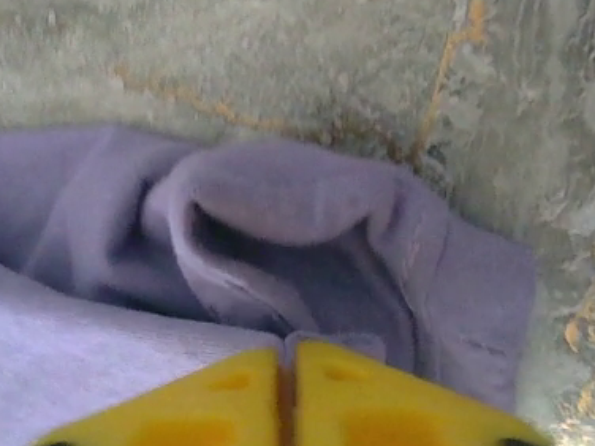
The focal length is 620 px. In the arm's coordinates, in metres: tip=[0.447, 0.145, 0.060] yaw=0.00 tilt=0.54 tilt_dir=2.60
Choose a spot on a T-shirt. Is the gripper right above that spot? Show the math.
T-shirt: at (295, 220)
Where the gripper would land: (363, 291)
Offset right in the picture ~ -0.012 m
Offset up in the picture ~ 0.015 m
Picture right, in the arm's axes = (cos(yaw), sin(yaw)) = (cos(0.00), sin(0.00)) = (1.000, 0.000)
Picture up, in the arm's axes = (-sin(yaw), cos(yaw)) = (0.000, 1.000)
Move = offset right * picture right + offset up * picture up = -0.012 * (1.000, 0.000) + 0.015 * (0.000, 1.000) = (-0.012, 0.015) m
Goal = tip + move = (0.447, 0.145) + (-0.012, 0.015) = (0.435, 0.160) m
Length of the move = sqrt((-0.012)**2 + 0.015**2) = 0.019 m
Lined up (within 0.02 m)? 0.019 < 0.02, so yes
